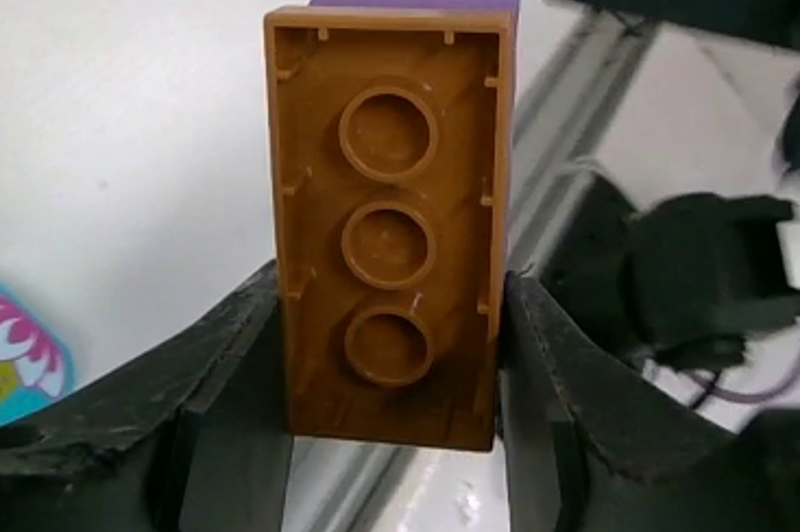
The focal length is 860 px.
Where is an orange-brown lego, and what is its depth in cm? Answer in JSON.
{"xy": [386, 99], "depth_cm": 11.6}
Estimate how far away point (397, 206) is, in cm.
11.7
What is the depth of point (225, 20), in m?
0.451
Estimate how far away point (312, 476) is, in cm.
41.6
